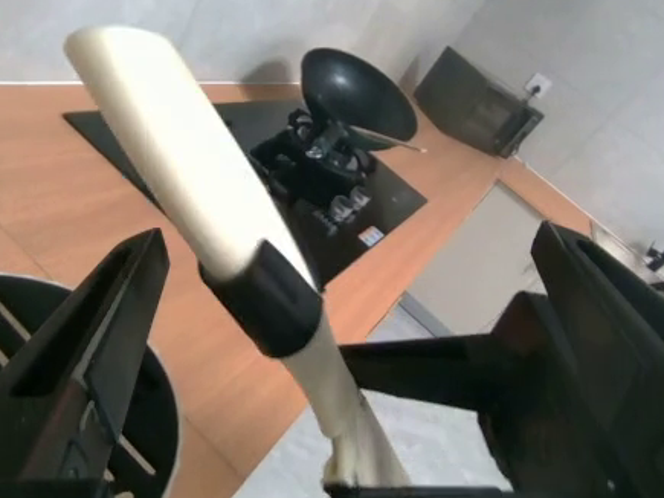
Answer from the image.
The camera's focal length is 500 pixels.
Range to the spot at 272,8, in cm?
95.3 cm
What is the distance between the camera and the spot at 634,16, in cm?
157.9 cm
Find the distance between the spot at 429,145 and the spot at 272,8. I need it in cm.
67.1 cm
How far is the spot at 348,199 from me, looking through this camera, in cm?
87.3 cm
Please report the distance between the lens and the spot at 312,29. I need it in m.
1.110 m
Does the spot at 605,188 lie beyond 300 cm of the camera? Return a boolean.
false
